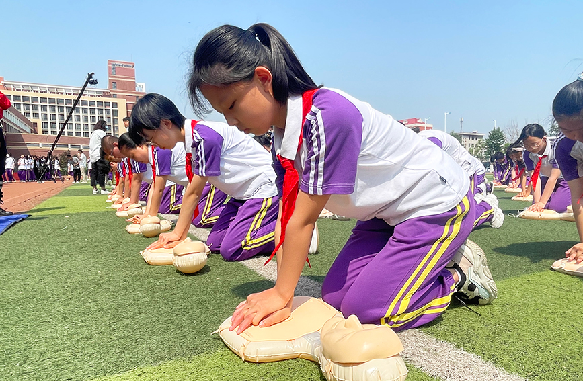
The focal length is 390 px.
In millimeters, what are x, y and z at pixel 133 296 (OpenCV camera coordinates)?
(-849, 571, 2102)

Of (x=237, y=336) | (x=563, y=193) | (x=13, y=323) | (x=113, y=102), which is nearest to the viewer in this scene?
(x=237, y=336)

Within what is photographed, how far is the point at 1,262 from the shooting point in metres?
2.86

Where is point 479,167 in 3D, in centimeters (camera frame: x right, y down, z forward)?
(226, -27, 469)

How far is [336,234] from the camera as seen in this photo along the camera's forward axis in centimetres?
394

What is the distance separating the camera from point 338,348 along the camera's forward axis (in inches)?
47.2

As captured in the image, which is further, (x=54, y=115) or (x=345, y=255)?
(x=54, y=115)

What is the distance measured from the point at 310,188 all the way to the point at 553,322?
127cm

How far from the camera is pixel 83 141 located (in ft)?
191

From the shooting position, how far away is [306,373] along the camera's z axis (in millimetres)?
1334

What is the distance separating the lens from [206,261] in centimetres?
253

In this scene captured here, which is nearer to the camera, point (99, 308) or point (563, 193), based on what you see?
point (99, 308)

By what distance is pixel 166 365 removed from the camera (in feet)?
4.51

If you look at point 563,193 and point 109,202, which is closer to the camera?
point 563,193

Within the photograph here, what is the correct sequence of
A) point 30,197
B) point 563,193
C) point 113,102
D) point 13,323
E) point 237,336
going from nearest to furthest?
point 237,336
point 13,323
point 563,193
point 30,197
point 113,102

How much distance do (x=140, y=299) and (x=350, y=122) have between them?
1446mm

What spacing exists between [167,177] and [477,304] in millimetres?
3485

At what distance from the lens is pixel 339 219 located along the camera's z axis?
5.00 metres

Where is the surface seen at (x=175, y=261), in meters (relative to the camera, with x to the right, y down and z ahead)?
(-0.73, 0.45, 2.45)

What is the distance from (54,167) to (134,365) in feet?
80.2

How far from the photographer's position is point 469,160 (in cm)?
437

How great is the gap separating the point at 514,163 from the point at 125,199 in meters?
10.6

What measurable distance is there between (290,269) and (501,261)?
202 cm
